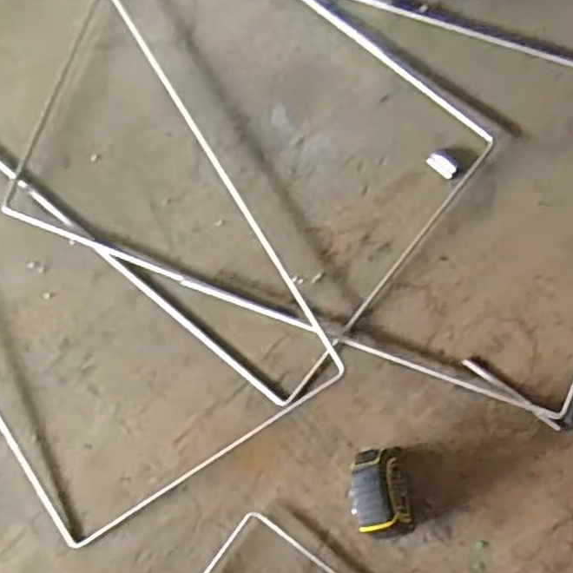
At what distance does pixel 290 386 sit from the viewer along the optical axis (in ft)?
2.02

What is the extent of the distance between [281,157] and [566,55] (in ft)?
0.89

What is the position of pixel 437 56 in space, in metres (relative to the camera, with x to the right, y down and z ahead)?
(0.141, -0.203, 0.646)

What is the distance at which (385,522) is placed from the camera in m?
0.49

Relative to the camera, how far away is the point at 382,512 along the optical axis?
0.49 meters

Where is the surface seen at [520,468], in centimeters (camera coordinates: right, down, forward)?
(19.6, 15.1, 53.0)

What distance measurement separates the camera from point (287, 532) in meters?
0.57

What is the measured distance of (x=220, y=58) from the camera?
720mm

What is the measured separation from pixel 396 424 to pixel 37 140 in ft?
1.47

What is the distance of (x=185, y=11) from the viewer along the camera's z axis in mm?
750

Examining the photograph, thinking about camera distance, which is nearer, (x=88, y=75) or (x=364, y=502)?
(x=364, y=502)

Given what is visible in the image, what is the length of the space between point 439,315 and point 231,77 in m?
0.30

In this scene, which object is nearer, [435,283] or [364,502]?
[364,502]

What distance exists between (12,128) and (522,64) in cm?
49.0

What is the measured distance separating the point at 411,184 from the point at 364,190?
43mm

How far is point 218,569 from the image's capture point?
0.59 meters

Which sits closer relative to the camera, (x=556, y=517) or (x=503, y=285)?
(x=556, y=517)

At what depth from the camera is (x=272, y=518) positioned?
0.58 meters

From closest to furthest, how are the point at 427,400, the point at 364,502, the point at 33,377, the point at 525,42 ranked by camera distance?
the point at 364,502 → the point at 427,400 → the point at 525,42 → the point at 33,377

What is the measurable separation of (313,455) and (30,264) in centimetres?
33.2

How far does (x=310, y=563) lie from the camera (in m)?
0.56

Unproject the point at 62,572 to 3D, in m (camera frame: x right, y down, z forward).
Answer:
(-0.196, 0.259, 0.630)

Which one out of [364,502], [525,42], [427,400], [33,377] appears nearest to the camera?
[364,502]
